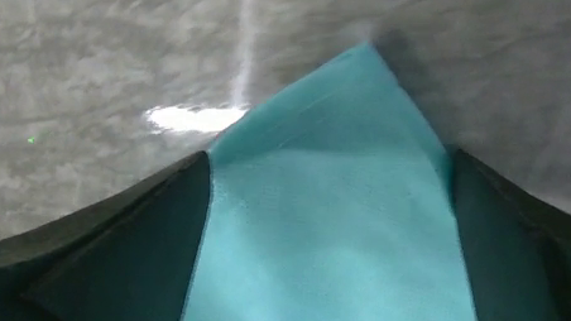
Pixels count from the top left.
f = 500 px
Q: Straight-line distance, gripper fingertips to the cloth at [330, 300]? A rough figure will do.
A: Something like 2 inches.
